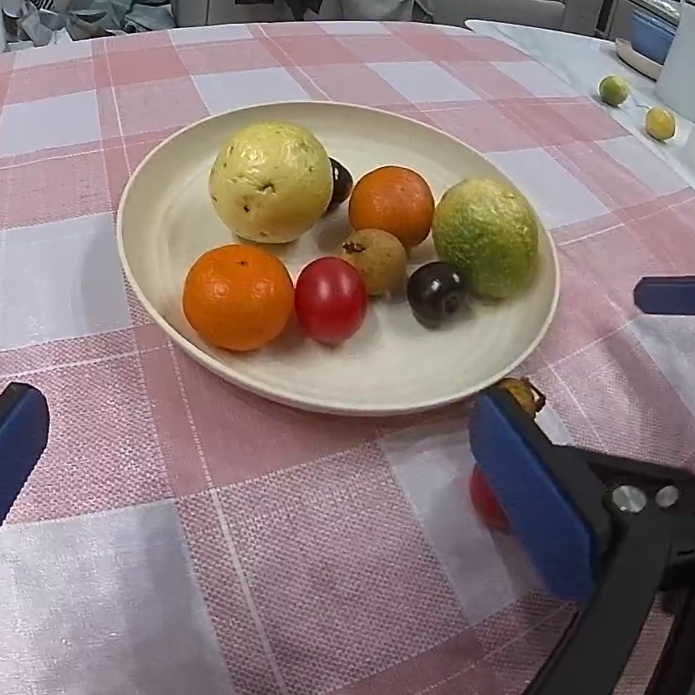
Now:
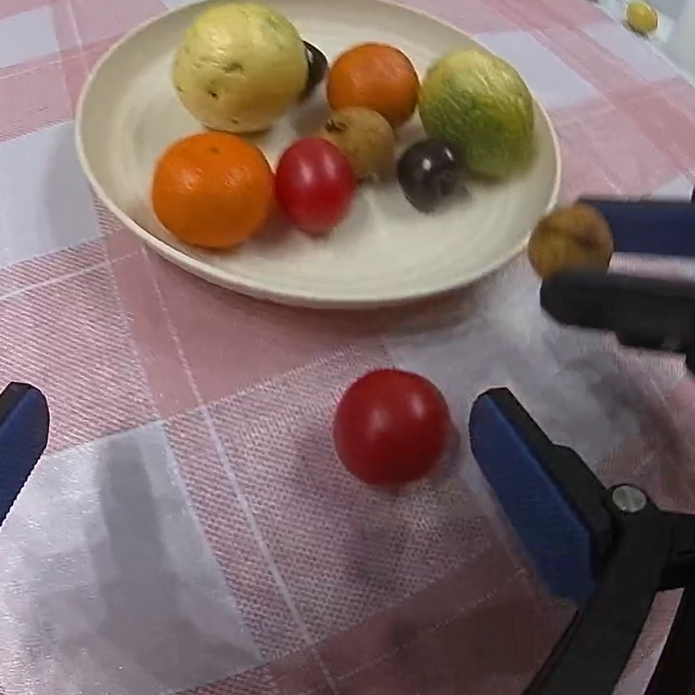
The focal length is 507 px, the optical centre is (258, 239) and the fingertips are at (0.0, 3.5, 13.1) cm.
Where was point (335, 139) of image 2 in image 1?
[352, 259]
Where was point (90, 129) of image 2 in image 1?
[129, 224]
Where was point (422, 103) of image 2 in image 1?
[435, 226]
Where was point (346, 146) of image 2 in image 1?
[362, 266]
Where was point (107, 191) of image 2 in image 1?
[140, 285]
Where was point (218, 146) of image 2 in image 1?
[247, 259]
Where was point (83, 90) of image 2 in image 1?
[126, 187]
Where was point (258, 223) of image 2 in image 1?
[277, 332]
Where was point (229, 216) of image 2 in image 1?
[251, 324]
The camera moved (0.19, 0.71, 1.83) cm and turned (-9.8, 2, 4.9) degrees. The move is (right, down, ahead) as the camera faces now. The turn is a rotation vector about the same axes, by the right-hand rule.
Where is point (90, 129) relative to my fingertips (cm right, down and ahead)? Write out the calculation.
Same point in image 1: (129, 224)
Lens distortion: too large to triangulate
Estimated depth ~ 18.5 cm
Right of the camera ~ -6.5 cm
Down from the camera ~ -4.3 cm
Offset = (right, down, depth) - fingertips = (-6.5, -4.3, 18.5) - (0.0, 3.5, 13.1) = (-6.5, -7.8, 5.4) cm
Between the fingers? no
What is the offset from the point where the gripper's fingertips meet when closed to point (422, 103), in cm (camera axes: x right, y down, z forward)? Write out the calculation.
Same point in image 1: (435, 226)
Lens distortion: too large to triangulate
Estimated depth ~ 18.8 cm
Right of the camera ~ 6.5 cm
Down from the camera ~ -5.4 cm
Offset = (right, down, depth) - fingertips = (6.5, -5.4, 18.8) - (0.0, 3.5, 13.1) = (6.5, -8.9, 5.7) cm
Between the fingers? no
